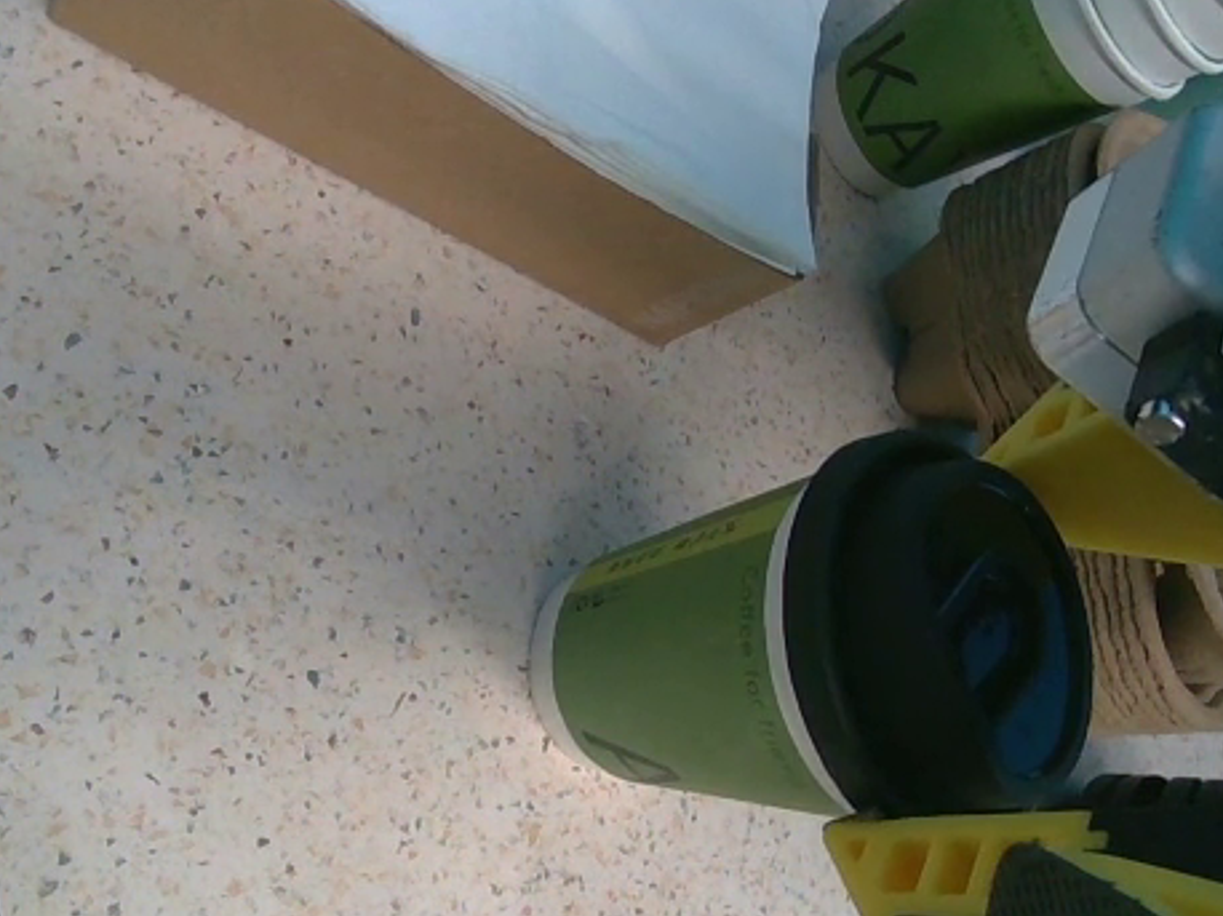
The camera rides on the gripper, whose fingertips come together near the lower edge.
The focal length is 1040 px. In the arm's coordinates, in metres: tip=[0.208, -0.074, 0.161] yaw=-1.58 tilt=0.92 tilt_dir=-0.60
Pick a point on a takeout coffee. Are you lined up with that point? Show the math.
Takeout coffee: at (676, 658)
Where the gripper would land if it went straight down: (58, 833)
Gap right in the image ≈ 0.112 m
Gap up in the image ≈ 0.038 m
Image right, in the arm's axes = (cos(yaw), sin(yaw)) = (cos(-1.58), sin(-1.58)) = (-0.009, -1.000)
Image up, in the arm's axes = (-sin(yaw), cos(yaw)) = (1.000, -0.009)
Move = gap right × image right + gap up × image up = 0.112 × (-0.009, -1.000) + 0.038 × (1.000, -0.009) = (0.037, -0.112) m
Target = tip + move = (0.208, -0.074) + (0.037, -0.112) = (0.245, -0.186) m
Distance to move = √(0.037² + (-0.112)²) = 0.118 m
Lined up (within 0.02 m)? 0.118 ≥ 0.02, so no
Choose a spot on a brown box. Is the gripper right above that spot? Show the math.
Brown box: at (399, 134)
Where the gripper would land if it went straight down: (58, 833)
Gap right in the image ≈ 0.058 m
Gap up in the image ≈ 0.171 m
Image right, in the arm's axes = (cos(yaw), sin(yaw)) = (cos(-1.58), sin(-1.58)) = (-0.009, -1.000)
Image up, in the arm's axes = (-sin(yaw), cos(yaw)) = (1.000, -0.009)
Move = gap right × image right + gap up × image up = 0.058 × (-0.009, -1.000) + 0.171 × (1.000, -0.009) = (0.170, -0.060) m
Target = tip + move = (0.208, -0.074) + (0.170, -0.060) = (0.378, -0.134) m
Distance to move = √(0.170² + (-0.060)²) = 0.180 m
Lined up (within 0.02 m)? 0.180 ≥ 0.02, so no
